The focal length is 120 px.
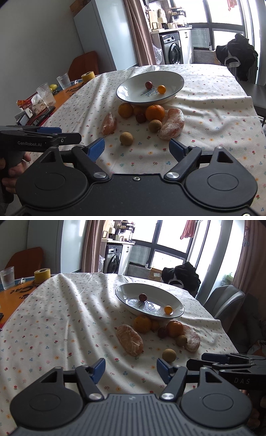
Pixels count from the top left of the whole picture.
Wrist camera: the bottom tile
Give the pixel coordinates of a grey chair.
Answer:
(226, 301)

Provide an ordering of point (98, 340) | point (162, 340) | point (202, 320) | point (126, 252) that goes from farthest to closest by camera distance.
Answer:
point (126, 252) > point (202, 320) > point (162, 340) > point (98, 340)

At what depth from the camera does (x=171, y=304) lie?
380 mm

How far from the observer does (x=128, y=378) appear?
18.6 centimetres

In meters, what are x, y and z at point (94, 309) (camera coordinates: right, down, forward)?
(-0.094, -0.053, 0.301)

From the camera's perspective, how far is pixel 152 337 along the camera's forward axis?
27.2cm

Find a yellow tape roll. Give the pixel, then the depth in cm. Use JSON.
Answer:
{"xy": [42, 275], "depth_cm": 38.3}

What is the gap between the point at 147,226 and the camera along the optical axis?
2.04m

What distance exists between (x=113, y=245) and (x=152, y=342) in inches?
70.68

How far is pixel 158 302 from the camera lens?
1.291 ft

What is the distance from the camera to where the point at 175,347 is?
0.26 metres

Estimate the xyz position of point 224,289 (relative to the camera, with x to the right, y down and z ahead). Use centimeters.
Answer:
(96.8, -42.9, 96.5)

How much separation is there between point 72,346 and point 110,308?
0.15m

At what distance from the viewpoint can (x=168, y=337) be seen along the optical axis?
11.11 inches

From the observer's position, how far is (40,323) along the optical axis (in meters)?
0.23

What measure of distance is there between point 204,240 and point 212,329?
1928 millimetres

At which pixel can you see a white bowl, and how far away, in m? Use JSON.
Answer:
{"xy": [126, 292], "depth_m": 0.376}

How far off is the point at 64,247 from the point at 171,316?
99.1cm

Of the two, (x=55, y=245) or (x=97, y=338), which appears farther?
(x=55, y=245)

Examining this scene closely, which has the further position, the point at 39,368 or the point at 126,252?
the point at 126,252
